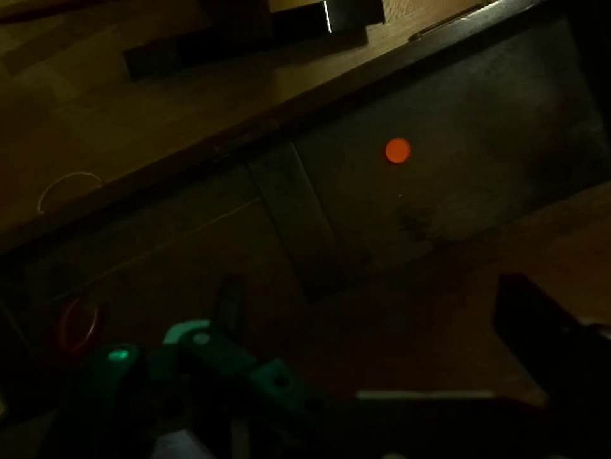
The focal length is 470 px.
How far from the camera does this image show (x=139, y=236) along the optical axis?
2.091 feet

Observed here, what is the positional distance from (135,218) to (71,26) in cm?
84.5

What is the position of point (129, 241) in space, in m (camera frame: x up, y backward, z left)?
(-0.016, -0.638, 0.244)

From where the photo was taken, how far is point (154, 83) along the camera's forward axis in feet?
4.017

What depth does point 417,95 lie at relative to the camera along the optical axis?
605 millimetres

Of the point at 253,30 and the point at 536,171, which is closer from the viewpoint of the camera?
the point at 536,171

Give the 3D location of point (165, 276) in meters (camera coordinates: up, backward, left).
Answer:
(-0.067, -0.651, 0.198)

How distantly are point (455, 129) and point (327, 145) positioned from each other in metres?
0.166

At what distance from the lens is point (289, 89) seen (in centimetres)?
122.9

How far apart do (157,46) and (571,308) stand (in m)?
1.066

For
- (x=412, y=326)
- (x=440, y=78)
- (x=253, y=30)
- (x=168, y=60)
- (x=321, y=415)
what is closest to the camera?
(x=321, y=415)

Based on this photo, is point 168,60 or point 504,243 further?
point 168,60

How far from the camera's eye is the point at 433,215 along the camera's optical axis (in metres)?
0.640

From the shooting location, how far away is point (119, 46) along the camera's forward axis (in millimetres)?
1203

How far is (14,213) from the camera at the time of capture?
1293mm

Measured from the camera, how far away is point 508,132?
61.6cm

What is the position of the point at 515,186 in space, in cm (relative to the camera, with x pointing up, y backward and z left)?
(5.7, -63.2, -27.7)

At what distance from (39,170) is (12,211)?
14.7 cm

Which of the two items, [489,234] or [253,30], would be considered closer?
[489,234]

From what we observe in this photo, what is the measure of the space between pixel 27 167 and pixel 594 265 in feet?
4.398

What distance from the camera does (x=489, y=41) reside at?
591mm

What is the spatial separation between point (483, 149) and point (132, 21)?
0.981 metres

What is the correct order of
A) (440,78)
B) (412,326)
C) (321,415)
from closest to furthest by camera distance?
(321,415) → (412,326) → (440,78)
